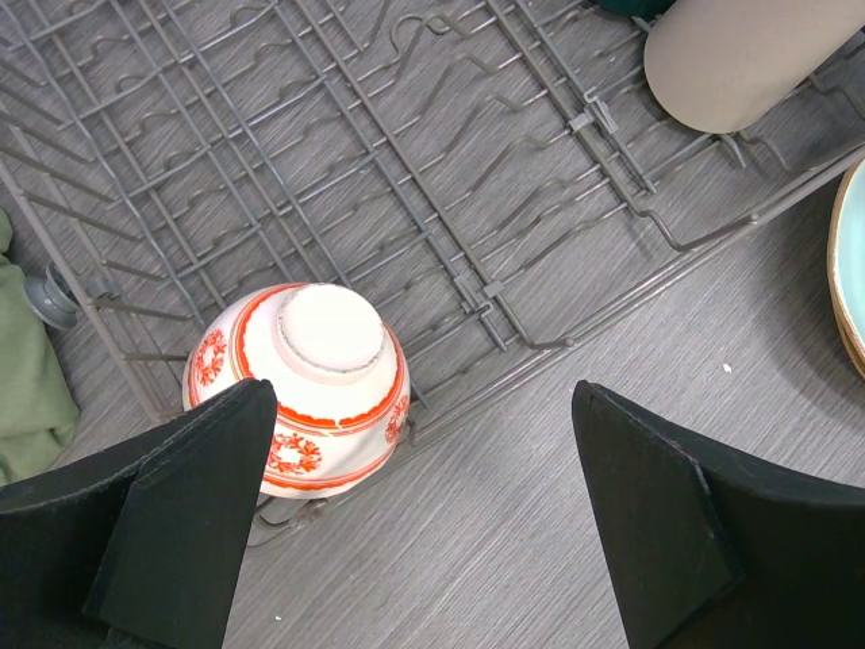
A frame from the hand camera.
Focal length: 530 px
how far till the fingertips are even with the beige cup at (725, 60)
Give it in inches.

7.9

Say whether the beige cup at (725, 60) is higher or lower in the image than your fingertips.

higher

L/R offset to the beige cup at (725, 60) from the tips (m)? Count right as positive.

0.158

